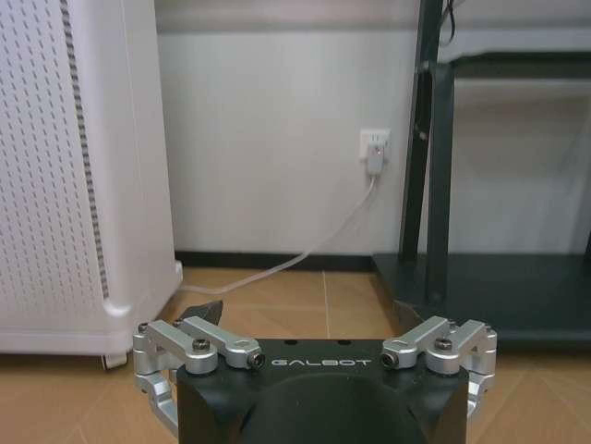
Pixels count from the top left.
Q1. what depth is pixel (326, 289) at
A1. 102.9cm.

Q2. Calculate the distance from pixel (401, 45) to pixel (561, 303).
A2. 73.8cm.

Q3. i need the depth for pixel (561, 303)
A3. 77.9cm.

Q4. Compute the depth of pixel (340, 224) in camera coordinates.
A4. 110.6cm.

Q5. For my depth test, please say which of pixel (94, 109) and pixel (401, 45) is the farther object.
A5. Pixel (401, 45).

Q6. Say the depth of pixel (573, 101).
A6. 97.4cm.

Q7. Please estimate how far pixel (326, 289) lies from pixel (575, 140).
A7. 81.5cm.

